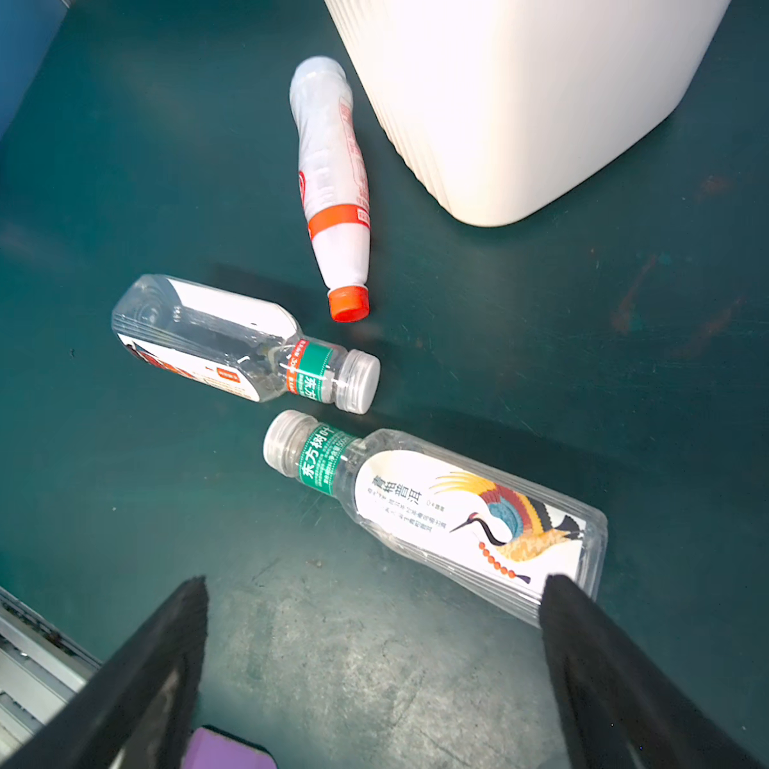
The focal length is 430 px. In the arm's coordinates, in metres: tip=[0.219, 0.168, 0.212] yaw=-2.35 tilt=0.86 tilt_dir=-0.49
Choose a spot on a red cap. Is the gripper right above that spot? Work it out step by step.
Red cap: pixel (347, 300)
Going straight down, the gripper lands at: (446, 556)
Offset right in the picture ≈ -0.066 m
Offset up in the picture ≈ 0.161 m
Picture right, in the arm's axes = (cos(yaw), sin(yaw)) = (cos(-2.35), sin(-2.35)) = (-0.703, -0.711)
Picture up, in the arm's axes = (-sin(yaw), cos(yaw)) = (0.711, -0.703)
Move = offset right · picture right + offset up · picture up = -0.066 · (-0.703, -0.711) + 0.161 · (0.711, -0.703) = (0.161, -0.066) m
Target = tip + move = (0.219, 0.168) + (0.161, -0.066) = (0.380, 0.102) m
Length of the move = √(0.161² + (-0.066)²) = 0.174 m
Lined up (within 0.02 m)? 0.174 ≥ 0.02, so no
